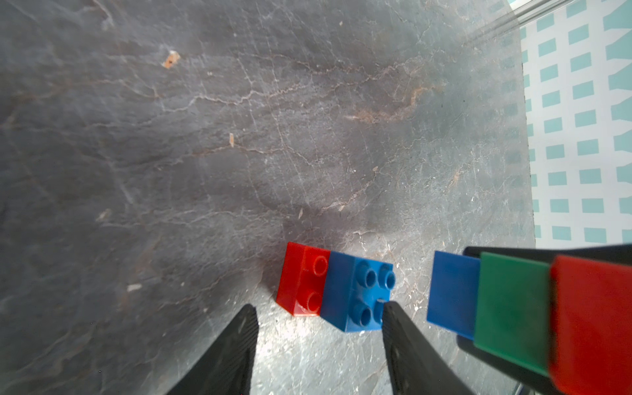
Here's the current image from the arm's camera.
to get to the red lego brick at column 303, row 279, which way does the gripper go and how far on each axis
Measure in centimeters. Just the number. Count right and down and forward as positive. [-1, 0, 2]
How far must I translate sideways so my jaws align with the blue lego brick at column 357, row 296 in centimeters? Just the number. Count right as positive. 2
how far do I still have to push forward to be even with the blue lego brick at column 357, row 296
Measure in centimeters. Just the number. 1
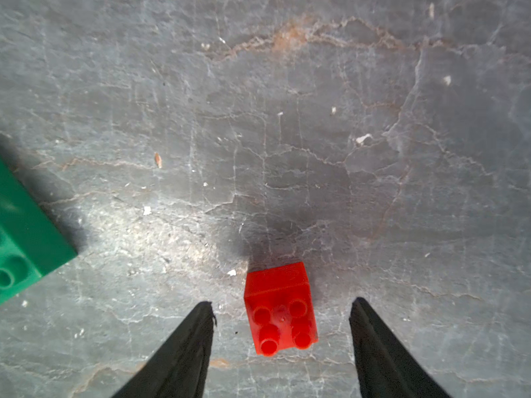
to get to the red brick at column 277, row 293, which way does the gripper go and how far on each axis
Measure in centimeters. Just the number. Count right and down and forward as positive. [0, -1, 1]
